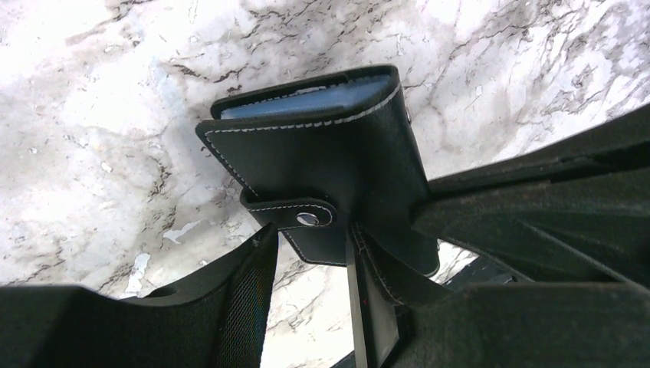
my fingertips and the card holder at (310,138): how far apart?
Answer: ~5.5 centimeters
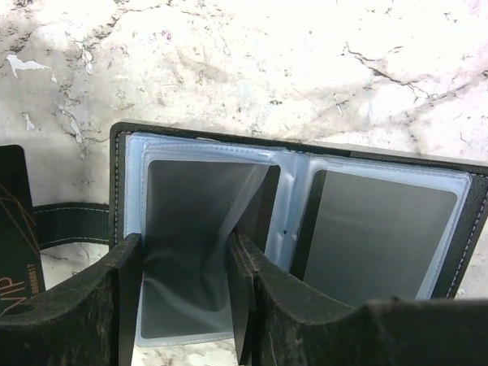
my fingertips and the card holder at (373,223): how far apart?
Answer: ~7.7 centimeters
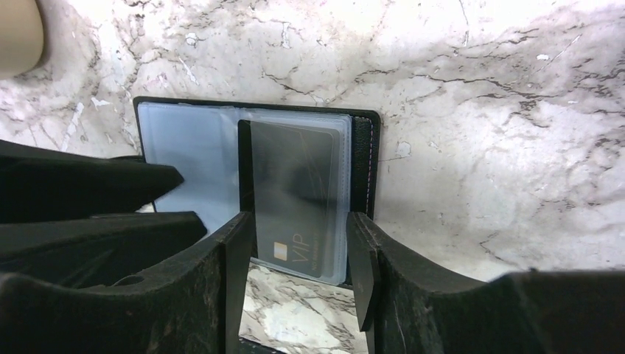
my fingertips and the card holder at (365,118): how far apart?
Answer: ~5.6 centimeters
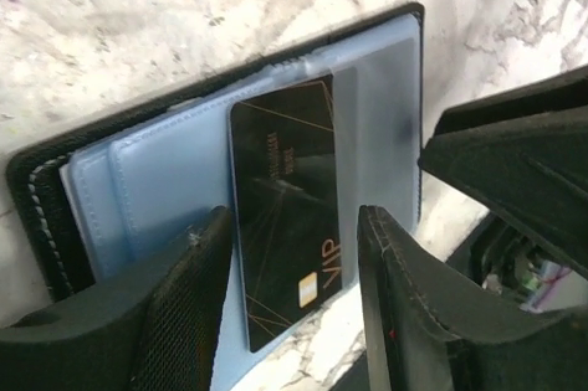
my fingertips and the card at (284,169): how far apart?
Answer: ~1.9 centimeters
